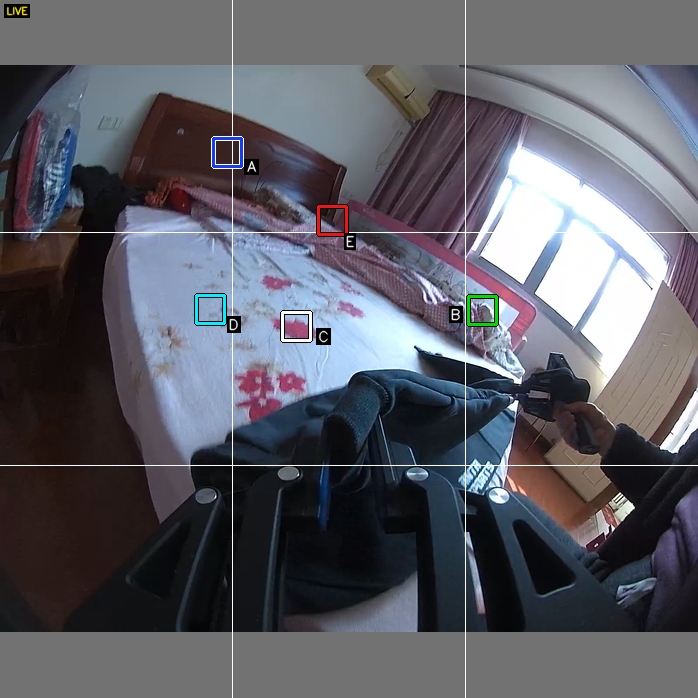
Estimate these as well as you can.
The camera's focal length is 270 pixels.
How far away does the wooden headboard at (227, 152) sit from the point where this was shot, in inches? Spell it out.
forty-seven inches
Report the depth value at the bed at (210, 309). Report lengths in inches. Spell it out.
seventeen inches
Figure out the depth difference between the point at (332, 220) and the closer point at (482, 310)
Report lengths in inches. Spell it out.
forty-one inches
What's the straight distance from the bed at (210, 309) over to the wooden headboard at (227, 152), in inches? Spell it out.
sixty inches
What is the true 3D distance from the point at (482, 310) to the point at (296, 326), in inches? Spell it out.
thirty-seven inches
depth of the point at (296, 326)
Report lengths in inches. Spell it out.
twenty-one inches
